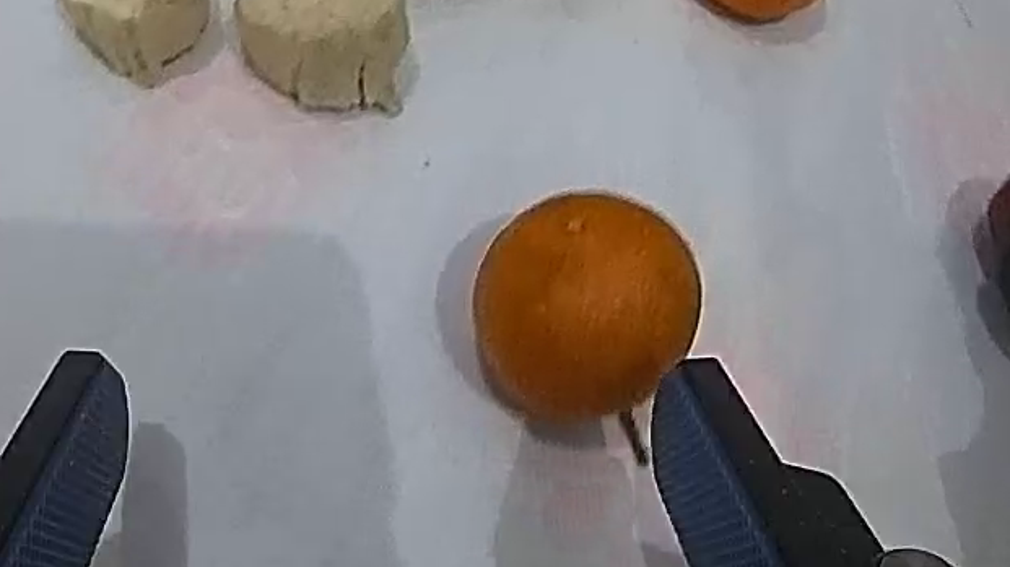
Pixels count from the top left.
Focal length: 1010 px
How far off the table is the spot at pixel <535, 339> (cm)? 2.3 centimeters
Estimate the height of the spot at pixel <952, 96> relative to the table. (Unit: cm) 0.0 centimeters
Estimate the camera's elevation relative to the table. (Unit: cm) 14.4 centimeters
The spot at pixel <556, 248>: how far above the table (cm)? 2.7 centimeters
